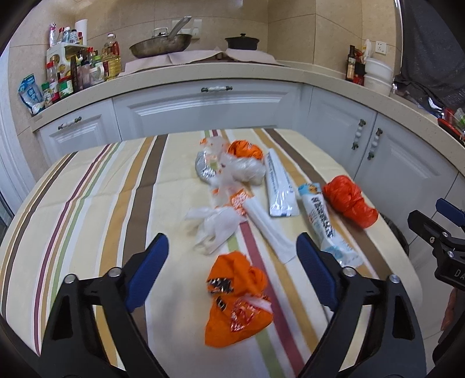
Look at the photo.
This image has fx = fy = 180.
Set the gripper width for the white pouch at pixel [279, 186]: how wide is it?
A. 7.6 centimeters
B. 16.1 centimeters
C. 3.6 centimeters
C.
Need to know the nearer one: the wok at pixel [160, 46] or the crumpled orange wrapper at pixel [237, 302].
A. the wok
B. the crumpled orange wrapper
B.
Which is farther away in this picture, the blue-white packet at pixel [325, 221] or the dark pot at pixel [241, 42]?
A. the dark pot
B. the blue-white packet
A.
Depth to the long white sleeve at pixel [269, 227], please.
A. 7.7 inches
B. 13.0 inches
A.
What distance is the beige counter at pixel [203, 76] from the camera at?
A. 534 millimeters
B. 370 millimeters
A.
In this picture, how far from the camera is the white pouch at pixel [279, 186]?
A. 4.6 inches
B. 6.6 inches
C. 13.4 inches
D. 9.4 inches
D.
